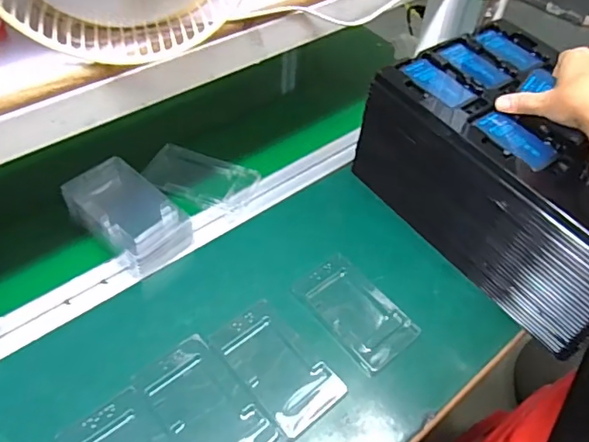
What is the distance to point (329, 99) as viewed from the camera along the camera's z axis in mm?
1111

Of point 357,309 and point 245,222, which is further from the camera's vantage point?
point 245,222

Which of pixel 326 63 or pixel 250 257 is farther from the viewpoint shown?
pixel 326 63

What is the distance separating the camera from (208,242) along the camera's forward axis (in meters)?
0.61

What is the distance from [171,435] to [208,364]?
0.225 ft

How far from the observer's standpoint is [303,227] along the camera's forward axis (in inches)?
24.51

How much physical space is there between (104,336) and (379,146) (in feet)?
1.19

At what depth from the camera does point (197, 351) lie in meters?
0.51

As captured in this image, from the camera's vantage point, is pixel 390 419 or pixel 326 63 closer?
pixel 390 419

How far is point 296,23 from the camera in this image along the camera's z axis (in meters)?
0.54

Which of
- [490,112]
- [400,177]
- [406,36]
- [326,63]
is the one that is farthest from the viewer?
[326,63]

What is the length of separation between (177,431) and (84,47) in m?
0.33

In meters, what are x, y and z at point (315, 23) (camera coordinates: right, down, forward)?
(0.022, -0.207, 0.556)

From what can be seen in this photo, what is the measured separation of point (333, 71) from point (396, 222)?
0.54 meters

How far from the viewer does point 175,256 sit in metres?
0.59

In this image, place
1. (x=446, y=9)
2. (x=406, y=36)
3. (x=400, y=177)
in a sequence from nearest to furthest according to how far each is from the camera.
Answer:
(x=400, y=177)
(x=446, y=9)
(x=406, y=36)

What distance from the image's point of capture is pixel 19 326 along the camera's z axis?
533 millimetres

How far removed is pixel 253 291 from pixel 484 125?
0.30 metres

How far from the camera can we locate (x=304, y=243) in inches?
23.89

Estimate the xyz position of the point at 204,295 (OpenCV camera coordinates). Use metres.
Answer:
(-0.093, 0.078, 0.555)

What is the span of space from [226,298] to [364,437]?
0.631ft

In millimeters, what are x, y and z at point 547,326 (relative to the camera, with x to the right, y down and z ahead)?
(261, 108, 535)

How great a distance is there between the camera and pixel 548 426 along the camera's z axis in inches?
28.88
